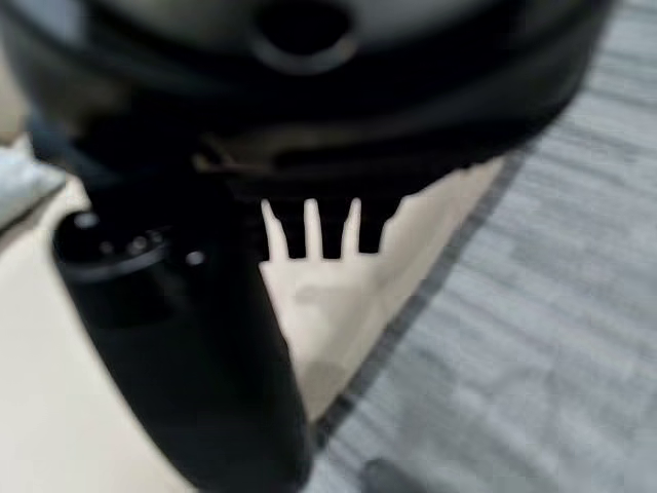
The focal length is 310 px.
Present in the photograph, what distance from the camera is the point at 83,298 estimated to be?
0.213ft

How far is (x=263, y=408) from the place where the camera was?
89 mm

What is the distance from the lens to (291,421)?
10.0cm

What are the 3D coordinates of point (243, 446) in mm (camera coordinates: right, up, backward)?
(-25, -56, -91)

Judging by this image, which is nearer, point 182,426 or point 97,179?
point 97,179

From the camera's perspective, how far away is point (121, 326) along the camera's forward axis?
0.067 metres

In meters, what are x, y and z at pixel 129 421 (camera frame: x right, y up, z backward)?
(-0.153, -0.128, -0.240)

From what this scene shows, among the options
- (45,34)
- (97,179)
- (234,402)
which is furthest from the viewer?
(234,402)

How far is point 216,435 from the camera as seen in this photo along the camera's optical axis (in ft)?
0.284

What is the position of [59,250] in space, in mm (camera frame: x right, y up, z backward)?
(-59, 1, -68)

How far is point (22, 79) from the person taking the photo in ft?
0.161

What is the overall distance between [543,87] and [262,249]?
9.1 centimetres

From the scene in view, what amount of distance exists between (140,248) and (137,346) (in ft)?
0.074

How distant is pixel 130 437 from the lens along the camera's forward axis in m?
0.234

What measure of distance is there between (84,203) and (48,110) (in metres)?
0.447

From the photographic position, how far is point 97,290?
0.207 ft

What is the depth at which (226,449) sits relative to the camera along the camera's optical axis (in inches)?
3.54

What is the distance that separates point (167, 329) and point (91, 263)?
0.067ft

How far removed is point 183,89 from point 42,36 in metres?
0.019

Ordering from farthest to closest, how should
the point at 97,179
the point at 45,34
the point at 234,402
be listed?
the point at 234,402
the point at 97,179
the point at 45,34

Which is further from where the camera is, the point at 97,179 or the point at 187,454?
the point at 187,454

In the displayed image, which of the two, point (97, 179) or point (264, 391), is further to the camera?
point (264, 391)
